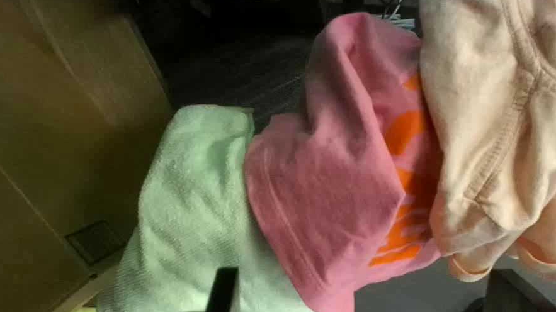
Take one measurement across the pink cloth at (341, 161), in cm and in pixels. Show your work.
True size ≈ 16.7 cm
Edges: (318, 36), (365, 284)
Size in the image = √((365 - 318)² + (284 - 36)²) = 252 px
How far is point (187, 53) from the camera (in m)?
1.35
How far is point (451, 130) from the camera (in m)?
0.23
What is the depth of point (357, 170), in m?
0.25
